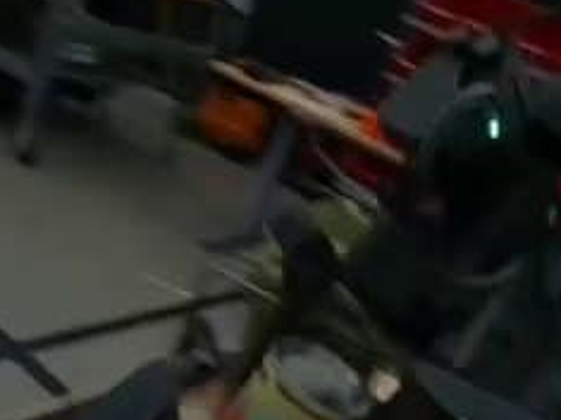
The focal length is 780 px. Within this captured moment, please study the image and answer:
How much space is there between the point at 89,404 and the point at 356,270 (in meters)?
0.30

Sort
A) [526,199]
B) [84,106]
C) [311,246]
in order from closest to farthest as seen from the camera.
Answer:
[526,199] → [311,246] → [84,106]

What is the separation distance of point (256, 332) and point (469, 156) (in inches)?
13.31

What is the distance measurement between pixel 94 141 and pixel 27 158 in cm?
69.3

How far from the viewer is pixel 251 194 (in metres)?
4.68

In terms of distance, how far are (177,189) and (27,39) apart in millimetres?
1103

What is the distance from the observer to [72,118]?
466.2 cm

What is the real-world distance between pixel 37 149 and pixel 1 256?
4.225ft

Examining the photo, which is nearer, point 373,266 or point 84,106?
point 373,266

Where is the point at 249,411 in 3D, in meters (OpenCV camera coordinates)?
(-0.019, 0.119, 0.448)

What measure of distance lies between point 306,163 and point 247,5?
89.3 cm

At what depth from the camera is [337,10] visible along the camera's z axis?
456.7 centimetres

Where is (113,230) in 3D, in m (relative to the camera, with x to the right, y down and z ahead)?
(-0.736, 0.092, 3.360)

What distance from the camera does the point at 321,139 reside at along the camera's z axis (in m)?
3.98

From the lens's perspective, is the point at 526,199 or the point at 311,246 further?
the point at 311,246

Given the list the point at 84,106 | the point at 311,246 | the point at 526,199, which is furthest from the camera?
the point at 84,106

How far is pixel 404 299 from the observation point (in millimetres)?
444

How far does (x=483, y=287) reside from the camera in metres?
0.43

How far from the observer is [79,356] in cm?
234.5

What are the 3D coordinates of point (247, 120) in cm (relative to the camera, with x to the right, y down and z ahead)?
(-22.0, -55.8, 495.3)

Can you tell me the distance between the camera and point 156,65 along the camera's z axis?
4.37 m

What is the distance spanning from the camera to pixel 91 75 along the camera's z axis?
13.884 ft
